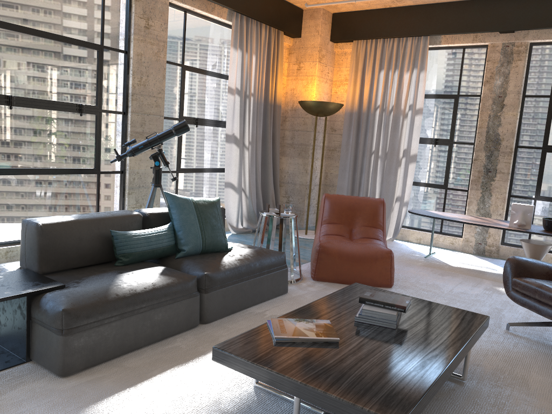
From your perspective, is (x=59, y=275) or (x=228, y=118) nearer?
(x=59, y=275)

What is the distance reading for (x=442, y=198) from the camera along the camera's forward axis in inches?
260

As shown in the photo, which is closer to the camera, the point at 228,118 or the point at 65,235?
the point at 65,235

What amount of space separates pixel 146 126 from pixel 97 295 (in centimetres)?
300

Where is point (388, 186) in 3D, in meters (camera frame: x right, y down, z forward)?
(1.57, -0.29, 6.63)

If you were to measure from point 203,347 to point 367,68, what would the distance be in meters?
5.17

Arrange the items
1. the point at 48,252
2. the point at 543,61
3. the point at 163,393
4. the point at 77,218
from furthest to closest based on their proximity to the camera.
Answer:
the point at 543,61, the point at 77,218, the point at 48,252, the point at 163,393

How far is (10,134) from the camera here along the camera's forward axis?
414 cm

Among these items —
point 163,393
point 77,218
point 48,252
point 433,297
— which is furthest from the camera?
point 433,297

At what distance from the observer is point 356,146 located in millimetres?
7025

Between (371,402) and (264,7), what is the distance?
18.4ft

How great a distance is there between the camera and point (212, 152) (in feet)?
20.5

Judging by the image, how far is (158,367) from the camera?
2596mm

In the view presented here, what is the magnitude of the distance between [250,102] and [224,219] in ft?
8.72

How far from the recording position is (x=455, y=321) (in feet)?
9.09

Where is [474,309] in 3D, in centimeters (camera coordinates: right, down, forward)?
(166, 86, 399)

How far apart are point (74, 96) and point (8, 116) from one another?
0.65 meters

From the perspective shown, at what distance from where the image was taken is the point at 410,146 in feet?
21.4

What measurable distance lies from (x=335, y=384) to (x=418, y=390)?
334 millimetres

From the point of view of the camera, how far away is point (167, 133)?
458 cm

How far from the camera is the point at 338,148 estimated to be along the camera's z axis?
739 cm

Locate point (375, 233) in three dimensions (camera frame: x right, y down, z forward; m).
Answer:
(1.02, 0.27, 4.88)

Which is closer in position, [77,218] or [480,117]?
[77,218]
